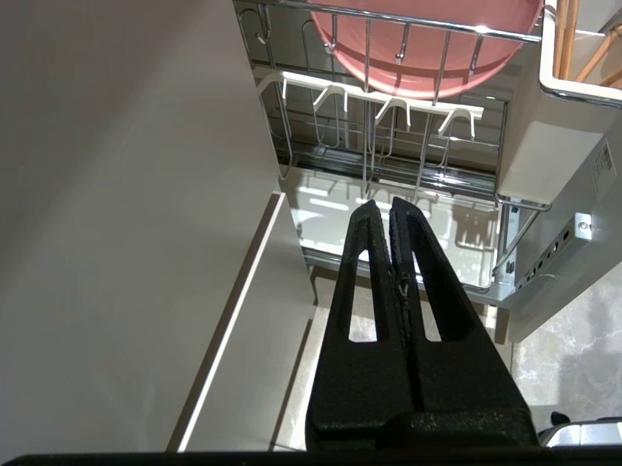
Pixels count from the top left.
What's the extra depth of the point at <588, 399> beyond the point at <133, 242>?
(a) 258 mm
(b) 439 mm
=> b
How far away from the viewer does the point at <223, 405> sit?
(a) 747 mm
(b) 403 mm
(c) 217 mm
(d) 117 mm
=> b
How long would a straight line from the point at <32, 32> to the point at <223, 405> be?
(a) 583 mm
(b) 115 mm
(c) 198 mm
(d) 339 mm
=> d
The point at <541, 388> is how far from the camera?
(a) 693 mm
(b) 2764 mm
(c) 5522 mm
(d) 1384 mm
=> a
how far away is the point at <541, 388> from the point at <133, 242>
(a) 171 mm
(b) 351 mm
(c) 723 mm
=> c
